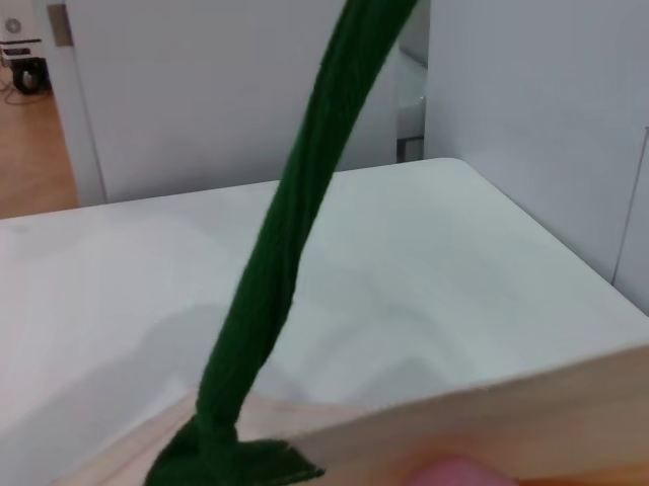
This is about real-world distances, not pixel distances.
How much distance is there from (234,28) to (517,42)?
29.9 cm

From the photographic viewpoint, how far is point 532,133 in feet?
2.059

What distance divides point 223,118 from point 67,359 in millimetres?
351

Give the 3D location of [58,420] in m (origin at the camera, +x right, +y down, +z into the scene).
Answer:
(-0.181, 0.117, 0.410)

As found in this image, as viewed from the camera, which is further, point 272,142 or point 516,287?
point 272,142

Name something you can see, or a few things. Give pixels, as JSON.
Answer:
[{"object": "green handle", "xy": [278, 254]}]

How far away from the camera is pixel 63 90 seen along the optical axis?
64.4cm

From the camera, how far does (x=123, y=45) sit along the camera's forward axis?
0.641 metres

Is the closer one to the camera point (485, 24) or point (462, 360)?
point (462, 360)

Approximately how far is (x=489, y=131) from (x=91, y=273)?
1.504 ft

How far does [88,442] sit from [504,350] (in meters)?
0.294

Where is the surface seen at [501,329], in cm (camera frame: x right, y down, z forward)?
(13.2, 6.6, 48.0)

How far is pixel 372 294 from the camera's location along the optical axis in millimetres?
526

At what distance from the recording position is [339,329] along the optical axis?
48.6 centimetres

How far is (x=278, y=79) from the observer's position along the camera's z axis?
0.716 m

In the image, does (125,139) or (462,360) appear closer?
(462,360)

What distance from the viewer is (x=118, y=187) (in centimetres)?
71.1

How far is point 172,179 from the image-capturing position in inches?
28.65
